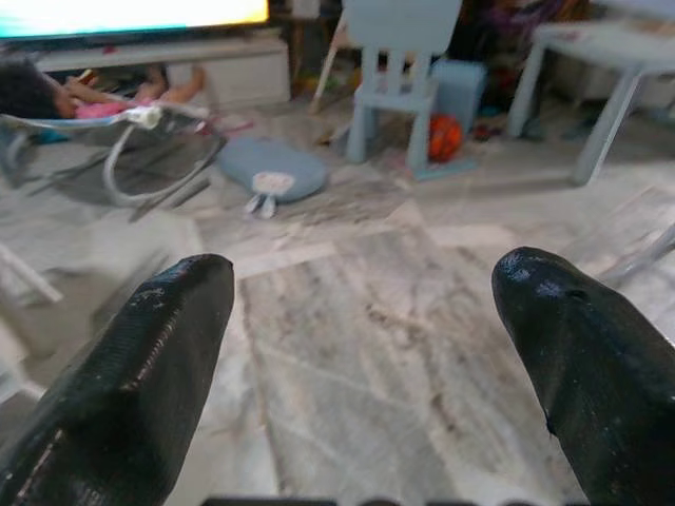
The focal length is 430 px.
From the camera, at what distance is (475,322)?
1.135 m

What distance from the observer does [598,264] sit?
4.345 ft

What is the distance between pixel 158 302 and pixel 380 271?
3.990 feet

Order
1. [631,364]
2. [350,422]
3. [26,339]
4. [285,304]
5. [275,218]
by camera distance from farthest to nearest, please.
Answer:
[275,218] > [285,304] > [350,422] > [26,339] > [631,364]

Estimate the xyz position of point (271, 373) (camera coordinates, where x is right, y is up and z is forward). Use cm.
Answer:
(-16.1, -28.1, 100.2)

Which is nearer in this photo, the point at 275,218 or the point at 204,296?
the point at 204,296

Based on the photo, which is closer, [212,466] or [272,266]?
[212,466]

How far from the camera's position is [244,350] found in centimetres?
105.0

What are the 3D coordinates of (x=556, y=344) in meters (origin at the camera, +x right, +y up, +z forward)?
(0.038, -0.016, 0.076)

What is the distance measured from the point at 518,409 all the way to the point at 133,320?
3.395ft

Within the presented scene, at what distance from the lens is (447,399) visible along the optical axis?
0.963 meters

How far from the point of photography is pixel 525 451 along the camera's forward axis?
2.890ft

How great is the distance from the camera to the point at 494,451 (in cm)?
87.9

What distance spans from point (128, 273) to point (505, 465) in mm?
1087

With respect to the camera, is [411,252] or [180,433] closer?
[180,433]

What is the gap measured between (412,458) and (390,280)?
50.6cm

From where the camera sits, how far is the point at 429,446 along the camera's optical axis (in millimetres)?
882

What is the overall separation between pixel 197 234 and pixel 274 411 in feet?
2.263

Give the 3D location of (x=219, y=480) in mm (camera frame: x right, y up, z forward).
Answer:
(-232, -437, 826)

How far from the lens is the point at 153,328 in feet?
0.213

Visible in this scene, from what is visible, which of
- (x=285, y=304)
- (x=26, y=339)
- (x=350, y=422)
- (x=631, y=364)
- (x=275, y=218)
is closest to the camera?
(x=631, y=364)

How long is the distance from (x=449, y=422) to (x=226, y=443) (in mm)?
471

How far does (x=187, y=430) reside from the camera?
0.075m
